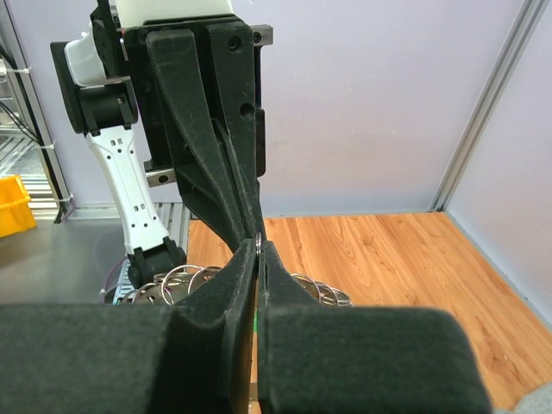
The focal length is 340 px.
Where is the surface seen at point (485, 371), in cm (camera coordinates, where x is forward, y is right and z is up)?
(57.6, 36.7, -28.9)

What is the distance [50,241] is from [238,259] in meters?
0.778

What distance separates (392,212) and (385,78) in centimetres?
40.5

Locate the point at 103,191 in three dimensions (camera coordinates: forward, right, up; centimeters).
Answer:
(81.6, -41.6, 3.1)

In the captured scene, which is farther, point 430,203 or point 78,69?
point 430,203

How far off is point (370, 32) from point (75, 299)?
2.588 feet

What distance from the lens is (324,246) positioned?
798mm

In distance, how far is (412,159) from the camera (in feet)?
2.962

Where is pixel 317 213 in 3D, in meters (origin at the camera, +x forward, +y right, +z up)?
(0.964, 0.127, -0.025)

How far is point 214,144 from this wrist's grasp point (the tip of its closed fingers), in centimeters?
5.8

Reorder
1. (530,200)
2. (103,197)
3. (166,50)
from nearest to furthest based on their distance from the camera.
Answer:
(166,50), (530,200), (103,197)

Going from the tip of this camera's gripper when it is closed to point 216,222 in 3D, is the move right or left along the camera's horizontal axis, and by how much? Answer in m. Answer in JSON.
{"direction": "left", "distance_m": 0.027}

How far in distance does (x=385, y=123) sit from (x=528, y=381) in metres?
0.588

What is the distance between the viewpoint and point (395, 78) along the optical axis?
76.6 centimetres

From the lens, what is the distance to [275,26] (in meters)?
0.667

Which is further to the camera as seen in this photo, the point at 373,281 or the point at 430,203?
the point at 430,203

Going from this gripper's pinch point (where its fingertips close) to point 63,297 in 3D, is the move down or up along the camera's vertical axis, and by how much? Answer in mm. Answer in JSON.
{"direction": "down", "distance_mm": 154}

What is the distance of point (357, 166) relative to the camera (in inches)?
35.10

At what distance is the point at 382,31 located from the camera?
0.701m

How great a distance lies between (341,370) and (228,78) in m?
0.159

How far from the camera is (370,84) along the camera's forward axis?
766 mm

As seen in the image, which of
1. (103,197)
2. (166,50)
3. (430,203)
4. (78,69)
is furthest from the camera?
(430,203)

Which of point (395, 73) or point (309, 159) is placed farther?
point (309, 159)

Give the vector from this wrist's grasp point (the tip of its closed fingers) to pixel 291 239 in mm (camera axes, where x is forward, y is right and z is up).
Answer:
(659, 51, -63)

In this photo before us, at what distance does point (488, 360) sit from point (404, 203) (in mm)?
487

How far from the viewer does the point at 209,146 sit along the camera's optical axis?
0.167 meters

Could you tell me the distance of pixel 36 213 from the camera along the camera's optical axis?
31.31 inches
